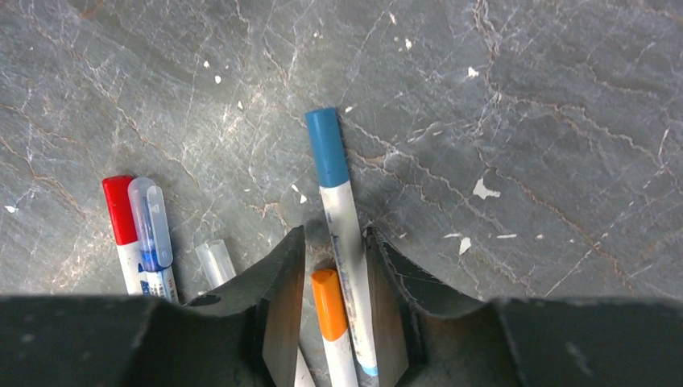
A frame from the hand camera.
- Need depth of the blue cap @ <326, 145> from the camera.
- 134 mm
- Say how far the surface at <260, 202> is from the blue cap @ <326, 145>.
- 43 mm
- How far are the surface at <84, 185> and the surface at <246, 289> from each other?
- 133 mm
- Which is at less depth: the surface at <306, 196> or the surface at <246, 289>?
- the surface at <246, 289>
- How far does the surface at <109, 128> lie from the point of view of this shot?
- 155 mm
- the surface at <260, 202> further than 300 mm from cam
- no
- Range to the surface at <84, 185>?
- 165 mm
- i need the depth for the surface at <534, 166>
- 136 mm
